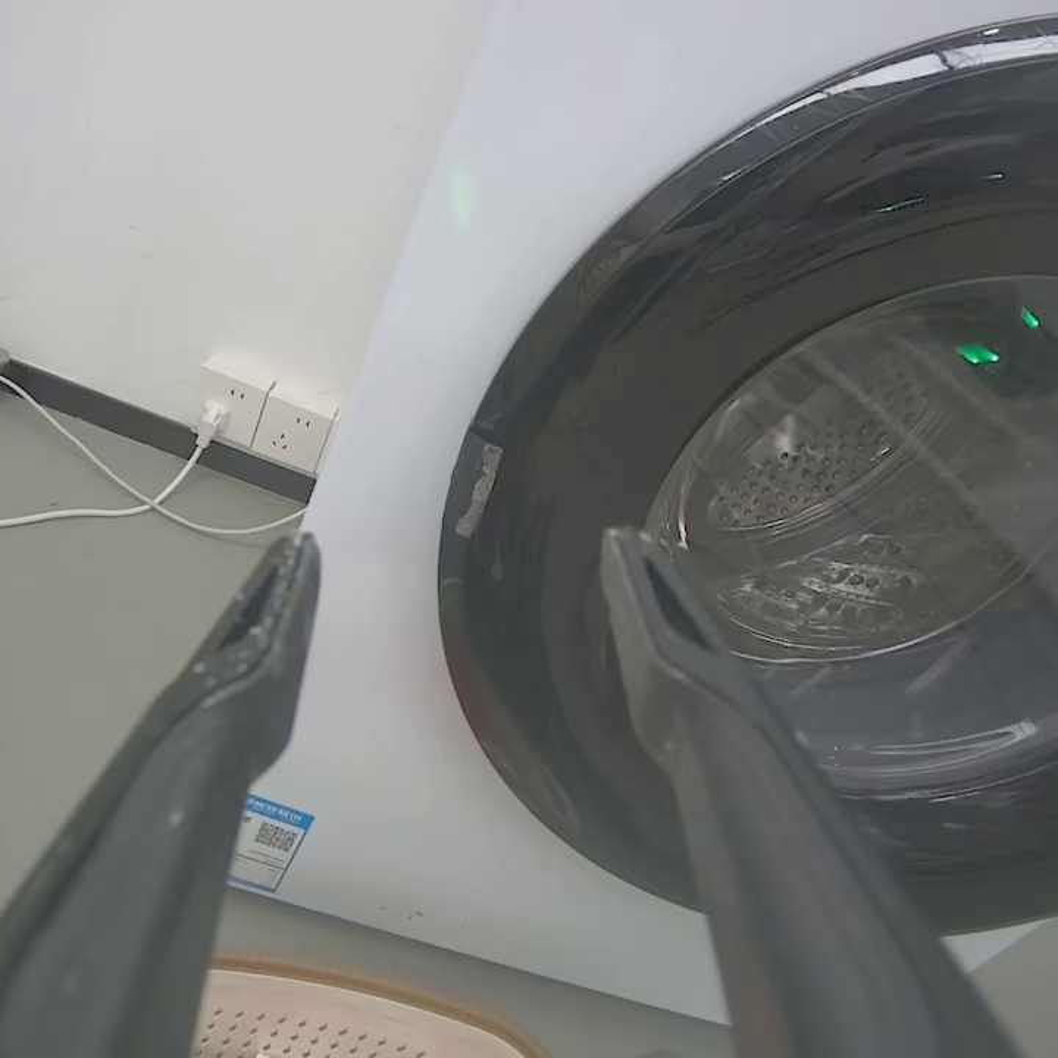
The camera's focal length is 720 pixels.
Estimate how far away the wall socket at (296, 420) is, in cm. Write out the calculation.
Physical size ≈ 11.3 cm
Endpoints: (281, 462), (307, 392)
Apparent size = sqrt((307 - 281)^2 + (462 - 392)^2) = 75 px
Distance = focal length * physical size / apparent size = 720 * 11.3 / 75 = 108.5 cm
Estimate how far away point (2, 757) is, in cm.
59.8
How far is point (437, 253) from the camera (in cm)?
30.2
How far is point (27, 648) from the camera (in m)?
0.70
